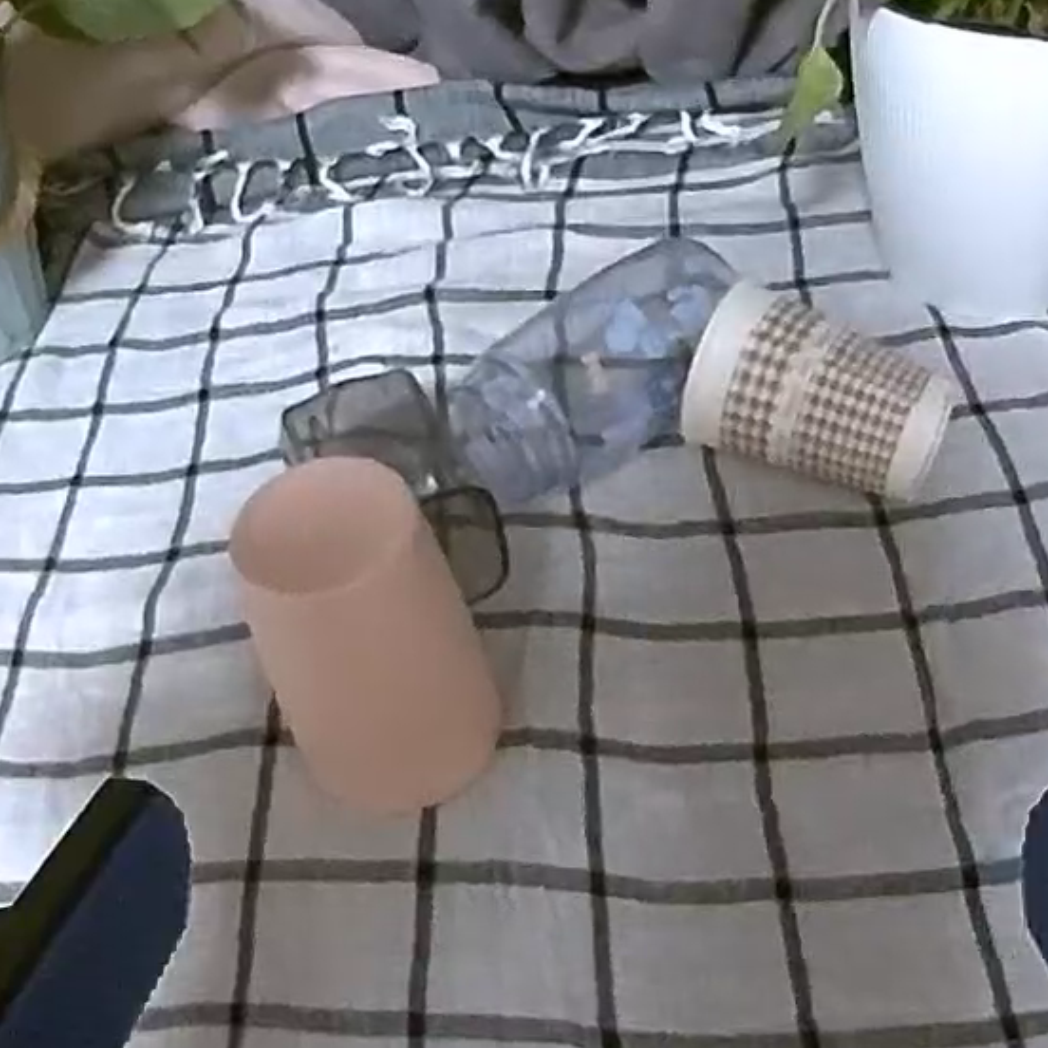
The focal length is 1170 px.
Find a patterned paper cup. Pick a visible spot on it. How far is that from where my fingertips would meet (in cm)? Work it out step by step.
Where the fingertips would meet: pixel (612, 793), depth ≈ 12.9 cm
Patterned paper cup: pixel (826, 393), depth ≈ 43.3 cm
Ahead = object depth - fingertip depth = 43.3 - 12.9 = 30.4 cm
Right of the fingertips ≈ 8.3 cm
Down from the fingertips ≈ -6.5 cm
Total distance = √(ahead² + right² + down²) = √(30.4² + 8.3² + (-6.5)²) = 32.2 cm
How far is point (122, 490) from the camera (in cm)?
50.8
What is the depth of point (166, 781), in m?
0.40
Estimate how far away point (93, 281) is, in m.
0.65
